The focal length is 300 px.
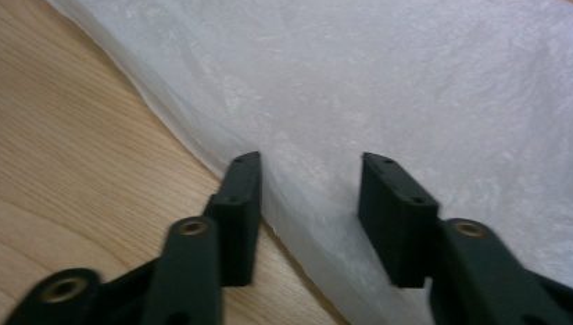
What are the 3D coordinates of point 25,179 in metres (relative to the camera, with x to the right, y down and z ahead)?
(-0.101, 0.007, 0.115)

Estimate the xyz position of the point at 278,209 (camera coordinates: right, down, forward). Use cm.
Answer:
(-0.3, 1.7, 10.9)

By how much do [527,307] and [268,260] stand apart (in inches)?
2.77

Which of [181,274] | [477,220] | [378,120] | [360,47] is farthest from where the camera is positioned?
[360,47]

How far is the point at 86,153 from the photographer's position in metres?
0.121

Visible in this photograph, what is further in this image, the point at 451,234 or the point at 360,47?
the point at 360,47

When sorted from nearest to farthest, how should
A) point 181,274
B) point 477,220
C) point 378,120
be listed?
point 181,274
point 477,220
point 378,120

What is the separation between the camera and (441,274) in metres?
0.066

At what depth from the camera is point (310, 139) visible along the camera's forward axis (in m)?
0.125

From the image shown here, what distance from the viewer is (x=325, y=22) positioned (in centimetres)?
16.5

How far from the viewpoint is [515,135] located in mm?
127

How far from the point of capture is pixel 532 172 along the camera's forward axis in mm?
118

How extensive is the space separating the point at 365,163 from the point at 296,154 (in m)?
0.038

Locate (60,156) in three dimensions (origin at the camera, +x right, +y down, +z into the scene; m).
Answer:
(-0.092, -0.003, 0.121)

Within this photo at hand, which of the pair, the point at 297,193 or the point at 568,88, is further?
the point at 568,88

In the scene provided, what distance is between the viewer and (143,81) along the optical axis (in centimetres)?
14.2

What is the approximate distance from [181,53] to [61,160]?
7.3 centimetres

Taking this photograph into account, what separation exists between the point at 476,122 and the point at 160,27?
0.536ft

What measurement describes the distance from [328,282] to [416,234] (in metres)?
0.039

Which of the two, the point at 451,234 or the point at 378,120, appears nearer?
the point at 451,234

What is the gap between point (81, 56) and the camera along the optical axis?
5.96 inches

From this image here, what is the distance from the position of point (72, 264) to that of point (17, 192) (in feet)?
0.132

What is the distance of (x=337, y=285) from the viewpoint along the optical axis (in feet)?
0.316
